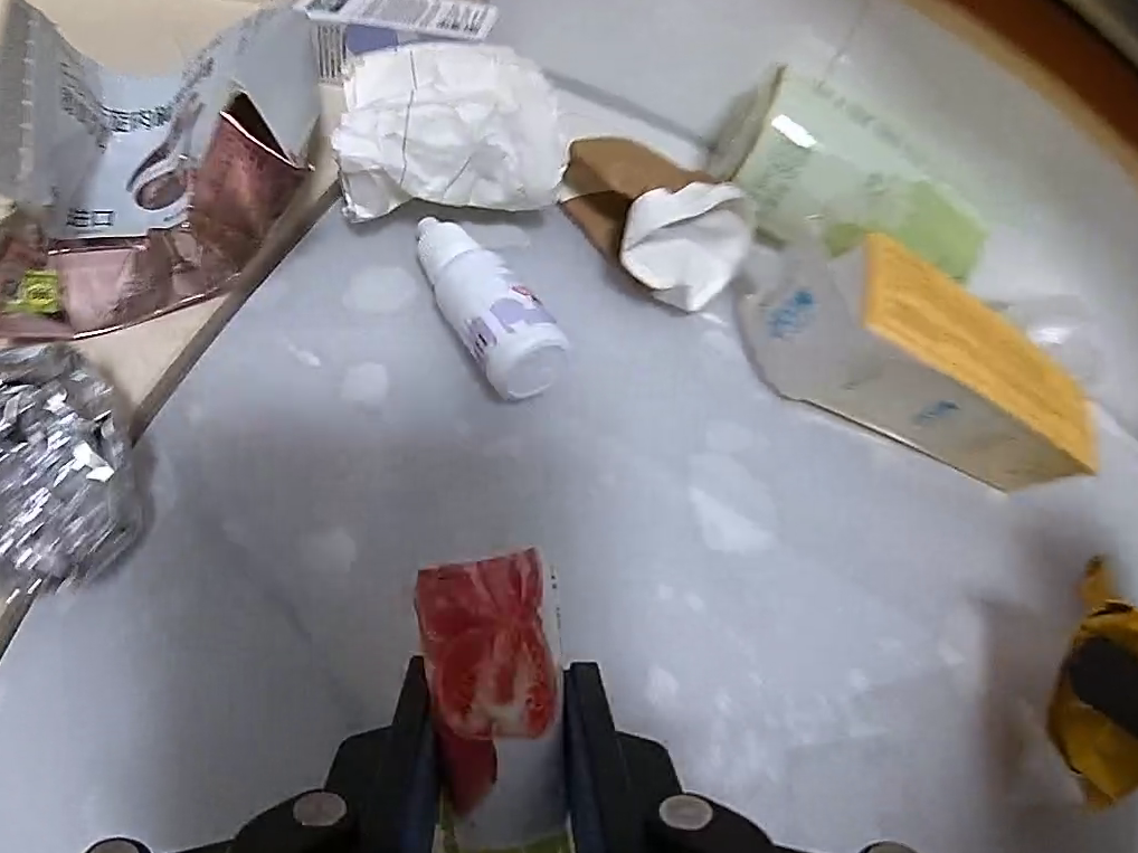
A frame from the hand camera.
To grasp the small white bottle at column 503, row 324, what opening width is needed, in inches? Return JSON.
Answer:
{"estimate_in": 0.9}
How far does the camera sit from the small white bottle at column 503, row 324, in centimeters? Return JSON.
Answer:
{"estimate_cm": 18.3}
